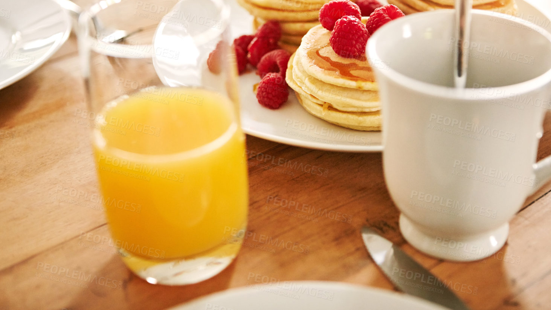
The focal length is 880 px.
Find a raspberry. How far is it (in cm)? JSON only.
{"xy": [348, 37], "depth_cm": 49.2}
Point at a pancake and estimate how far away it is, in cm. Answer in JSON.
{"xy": [429, 4], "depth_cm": 56.9}
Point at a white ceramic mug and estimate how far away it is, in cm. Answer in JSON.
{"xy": [470, 125], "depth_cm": 36.9}
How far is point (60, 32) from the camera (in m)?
0.58
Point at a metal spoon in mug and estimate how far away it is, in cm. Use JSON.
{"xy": [462, 8], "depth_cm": 40.1}
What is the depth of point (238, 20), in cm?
64.7
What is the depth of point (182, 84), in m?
0.40
